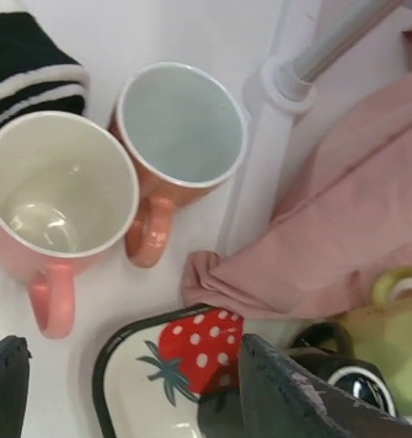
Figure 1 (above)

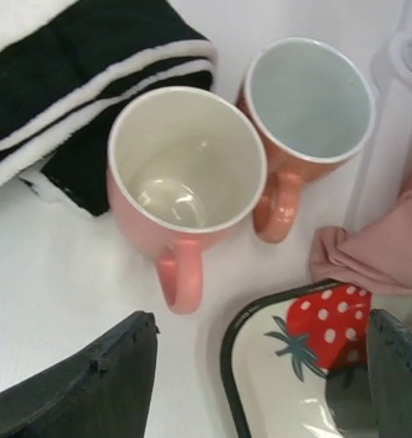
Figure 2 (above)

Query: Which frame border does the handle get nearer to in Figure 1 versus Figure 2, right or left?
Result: Left
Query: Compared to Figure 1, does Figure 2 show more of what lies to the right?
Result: No
